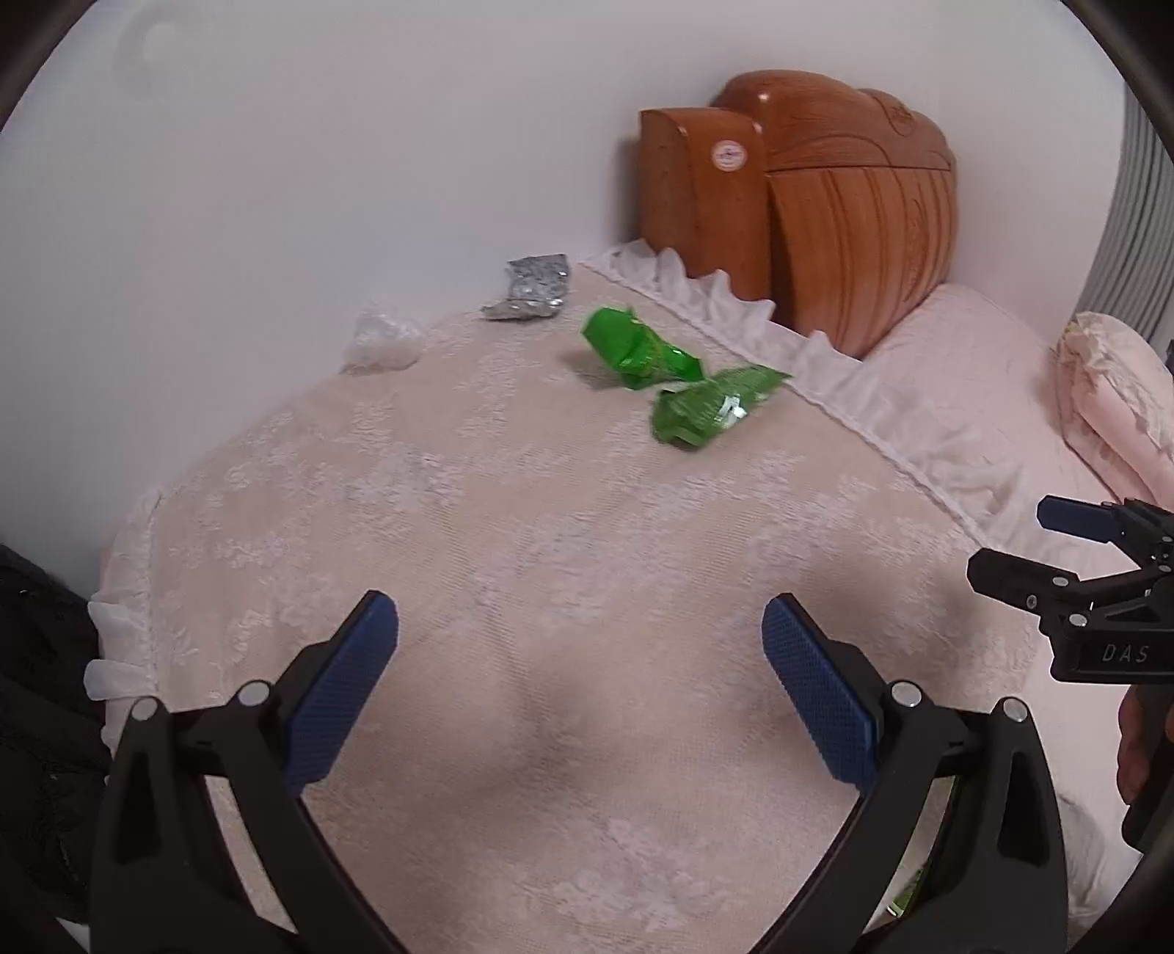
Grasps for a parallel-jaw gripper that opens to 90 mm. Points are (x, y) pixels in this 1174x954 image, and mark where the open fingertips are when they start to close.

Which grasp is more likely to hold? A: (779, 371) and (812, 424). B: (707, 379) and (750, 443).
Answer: B

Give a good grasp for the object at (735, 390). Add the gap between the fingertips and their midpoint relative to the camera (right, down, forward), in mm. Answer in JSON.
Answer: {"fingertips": [[696, 378], [751, 449]], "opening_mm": 81, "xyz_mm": [104, -49, 315]}

